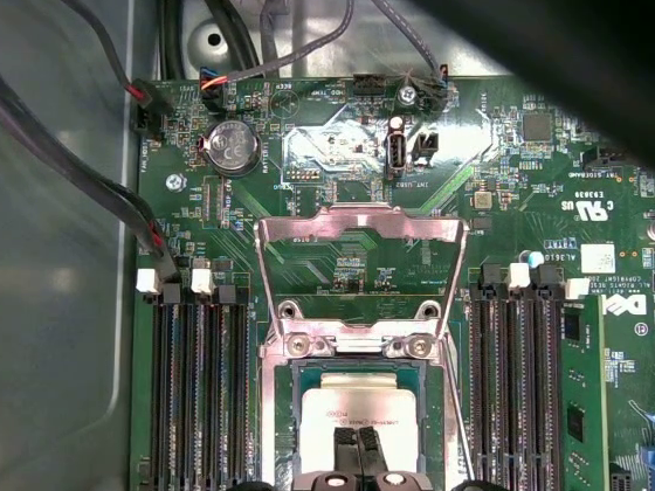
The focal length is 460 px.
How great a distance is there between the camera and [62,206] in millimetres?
148

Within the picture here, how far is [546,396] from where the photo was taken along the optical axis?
6.74 inches

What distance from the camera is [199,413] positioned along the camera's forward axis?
0.593 feet

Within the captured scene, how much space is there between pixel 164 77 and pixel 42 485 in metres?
0.166

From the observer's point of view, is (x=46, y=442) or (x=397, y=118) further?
(x=397, y=118)

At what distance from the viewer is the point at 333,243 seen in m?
0.185

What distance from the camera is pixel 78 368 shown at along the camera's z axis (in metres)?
0.156

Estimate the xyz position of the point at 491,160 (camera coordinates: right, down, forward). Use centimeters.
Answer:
(6.6, -3.4, 18.5)

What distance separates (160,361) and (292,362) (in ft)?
0.173

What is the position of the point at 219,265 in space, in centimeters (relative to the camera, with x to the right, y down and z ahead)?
(-4.3, 0.8, 18.7)

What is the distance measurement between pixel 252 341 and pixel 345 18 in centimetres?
13.0

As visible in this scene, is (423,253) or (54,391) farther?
(423,253)

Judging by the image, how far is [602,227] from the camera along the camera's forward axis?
0.180m

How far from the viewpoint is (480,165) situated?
0.607ft

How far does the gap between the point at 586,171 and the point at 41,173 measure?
0.194 m

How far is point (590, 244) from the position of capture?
0.179 m

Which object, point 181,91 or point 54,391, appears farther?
point 181,91

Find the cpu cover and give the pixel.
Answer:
[363, 216]
